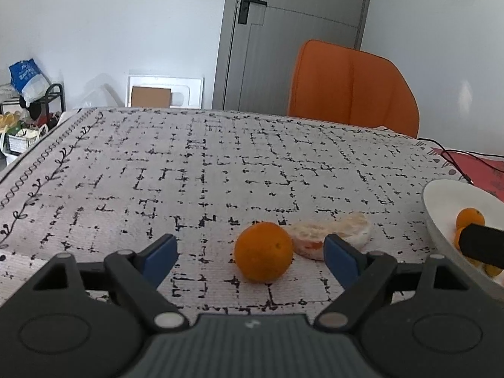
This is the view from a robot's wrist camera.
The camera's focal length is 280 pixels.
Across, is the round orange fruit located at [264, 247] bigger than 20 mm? Yes.
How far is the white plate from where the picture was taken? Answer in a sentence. Measured from the camera, the white plate is 279 mm away.
